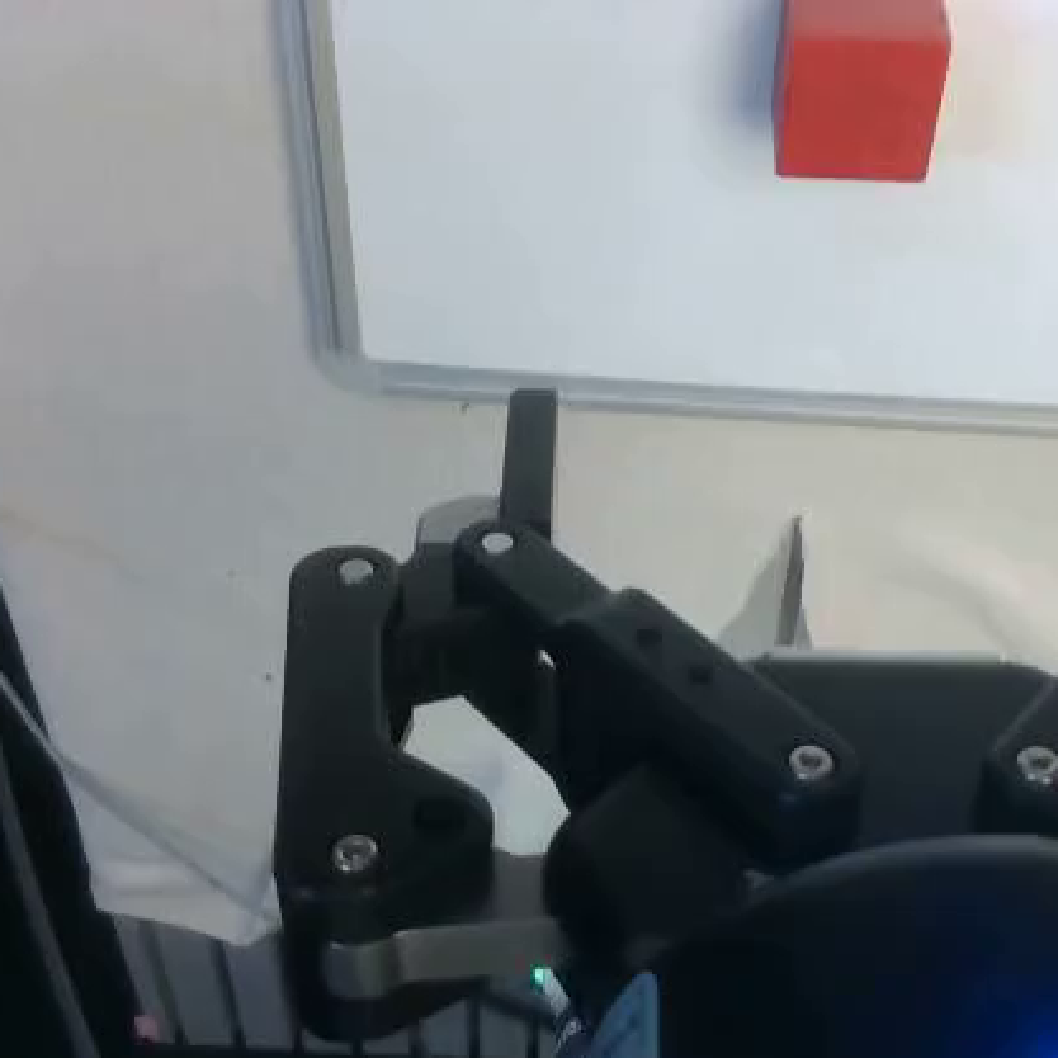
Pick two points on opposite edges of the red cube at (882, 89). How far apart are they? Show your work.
Physical span ≈ 5.1 cm
Endpoints: (776, 84), (943, 92)
Apparent span = √((943 - 776)² + (92 - 84)²) = 167 px
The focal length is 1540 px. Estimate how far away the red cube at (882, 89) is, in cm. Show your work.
Depth = focal length × physical span / apparent span = 1540 × 5.1 / 167 = 47.0 cm
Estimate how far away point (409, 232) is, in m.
0.585
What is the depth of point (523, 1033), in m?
1.040
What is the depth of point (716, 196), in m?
0.569
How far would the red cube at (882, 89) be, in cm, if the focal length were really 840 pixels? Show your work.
Depth = focal length × physical span / apparent span = 840 × 5.1 / 167 = 25.7 cm
